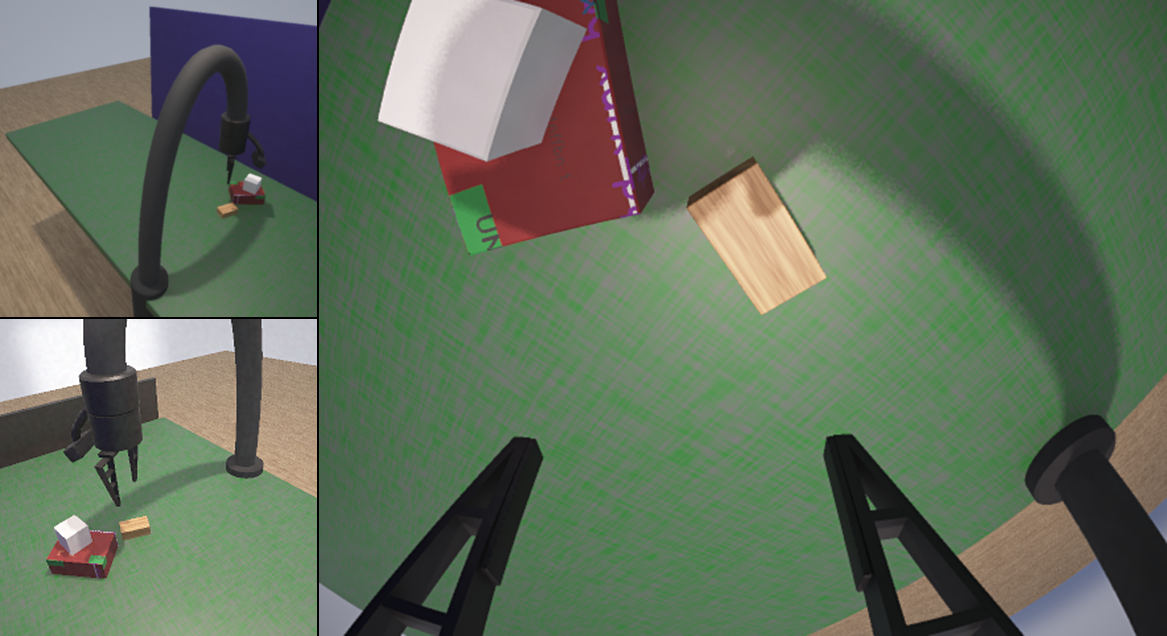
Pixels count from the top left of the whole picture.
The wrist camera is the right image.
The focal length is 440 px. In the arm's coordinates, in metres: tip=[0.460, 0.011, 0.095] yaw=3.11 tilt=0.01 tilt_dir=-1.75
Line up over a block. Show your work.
Block: pixel (755, 236)
Where the gripper would land: (697, 252)
Error right in the picture: about 0.024 m
Error up in the picture: about 0.014 m
Picture right, in the arm's axes = (cos(yaw), sin(yaw)) = (cos(3.11), sin(3.11)) = (-1.000, 0.032)
Picture up, in the arm's axes = (-sin(yaw), cos(yaw)) = (-0.032, -1.000)
Move = error right * picture right + error up * picture up = 0.024 * (-1.000, 0.032) + 0.014 * (-0.032, -1.000) = (-0.024, -0.013) m
Goal = tip + move = (0.460, 0.011) + (-0.024, -0.013) = (0.436, -0.002) m
Distance to move = sqrt((-0.024)^2 + (-0.013)^2) = 0.027 m
Already lined up (within 0.02 m)? 0.027 >= 0.02, so no
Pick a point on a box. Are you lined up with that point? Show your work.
Box: pixel (571, 154)
Where the gripper would land: (697, 252)
Error right in the picture: about -0.039 m
Error up in the picture: about 0.052 m
Picture right, in the arm's axes = (cos(yaw), sin(yaw)) = (cos(3.11), sin(3.11)) = (-1.000, 0.032)
Picture up, in the arm's axes = (-sin(yaw), cos(yaw)) = (-0.032, -1.000)
Move = error right * picture right + error up * picture up = -0.039 * (-1.000, 0.032) + 0.052 * (-0.032, -1.000) = (0.037, -0.053) m
Goal = tip + move = (0.460, 0.011) + (0.037, -0.053) = (0.497, -0.042) m
Distance to move = sqrt(0.037^2 + (-0.053)^2) = 0.065 m
Lined up (within 0.02 m)? 0.065 >= 0.02, so no
